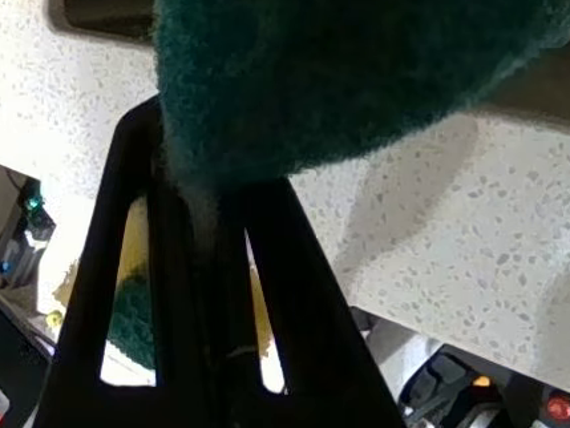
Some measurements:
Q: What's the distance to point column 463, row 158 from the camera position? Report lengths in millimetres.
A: About 369 mm
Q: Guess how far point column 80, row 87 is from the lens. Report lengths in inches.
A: About 20.0 in
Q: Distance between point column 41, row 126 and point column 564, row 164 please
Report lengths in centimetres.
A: About 32.7 cm
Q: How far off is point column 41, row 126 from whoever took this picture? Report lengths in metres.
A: About 0.540 m
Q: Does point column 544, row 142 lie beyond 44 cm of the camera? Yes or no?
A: No
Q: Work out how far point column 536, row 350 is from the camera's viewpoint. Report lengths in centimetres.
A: About 36.6 cm
